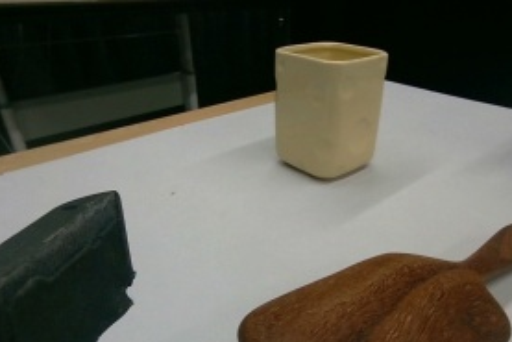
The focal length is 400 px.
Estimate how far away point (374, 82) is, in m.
0.35
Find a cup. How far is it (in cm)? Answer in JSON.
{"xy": [331, 109], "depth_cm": 33.9}
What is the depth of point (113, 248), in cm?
8.2
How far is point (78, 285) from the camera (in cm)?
7.3
